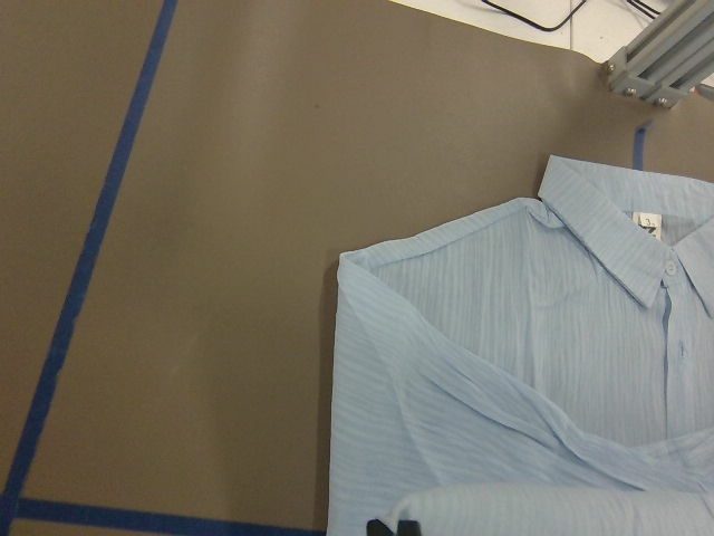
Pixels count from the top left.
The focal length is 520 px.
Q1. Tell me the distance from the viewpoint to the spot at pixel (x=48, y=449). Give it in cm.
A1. About 28.4 centimetres.

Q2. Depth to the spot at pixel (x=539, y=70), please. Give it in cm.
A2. Estimated at 44.5 centimetres.

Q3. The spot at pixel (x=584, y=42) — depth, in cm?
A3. The spot at pixel (x=584, y=42) sits about 61.3 centimetres away.

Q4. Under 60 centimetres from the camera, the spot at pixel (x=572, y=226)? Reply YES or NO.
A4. YES

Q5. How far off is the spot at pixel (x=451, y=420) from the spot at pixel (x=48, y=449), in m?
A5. Approximately 0.237 metres.

